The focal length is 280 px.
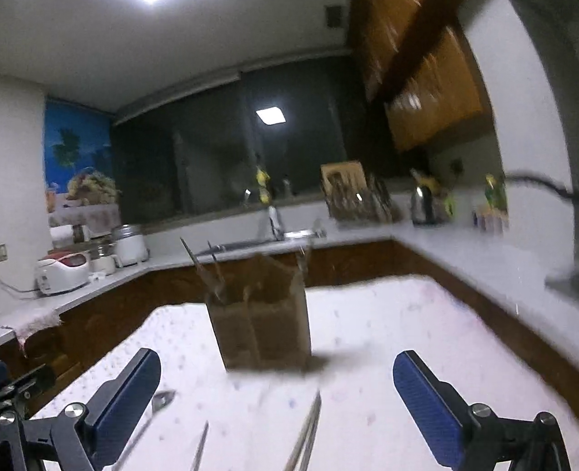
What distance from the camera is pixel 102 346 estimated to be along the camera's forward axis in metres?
1.019

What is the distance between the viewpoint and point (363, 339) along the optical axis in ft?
1.491

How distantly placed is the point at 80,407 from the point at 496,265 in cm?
75.7

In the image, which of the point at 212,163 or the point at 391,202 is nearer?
the point at 391,202

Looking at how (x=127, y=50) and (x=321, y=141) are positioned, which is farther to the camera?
(x=321, y=141)

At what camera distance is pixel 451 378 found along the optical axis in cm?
29.0

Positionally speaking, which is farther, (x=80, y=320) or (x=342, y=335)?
(x=80, y=320)

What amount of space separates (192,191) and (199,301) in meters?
1.000

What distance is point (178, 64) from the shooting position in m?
1.728

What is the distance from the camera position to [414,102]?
4.238 feet

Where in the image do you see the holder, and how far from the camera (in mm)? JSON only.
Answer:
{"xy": [262, 322], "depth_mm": 391}

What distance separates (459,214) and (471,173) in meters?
0.381

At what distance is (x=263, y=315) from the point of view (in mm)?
389

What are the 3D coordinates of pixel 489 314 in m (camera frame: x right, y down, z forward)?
(0.425, 0.149, 0.459)

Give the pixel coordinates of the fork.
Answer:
(137,438)

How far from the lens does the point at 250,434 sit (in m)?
0.261

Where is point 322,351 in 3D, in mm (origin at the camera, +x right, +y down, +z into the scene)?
(58, 193, 440)

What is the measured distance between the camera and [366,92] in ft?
6.128

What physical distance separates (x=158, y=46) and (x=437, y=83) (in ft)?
5.506
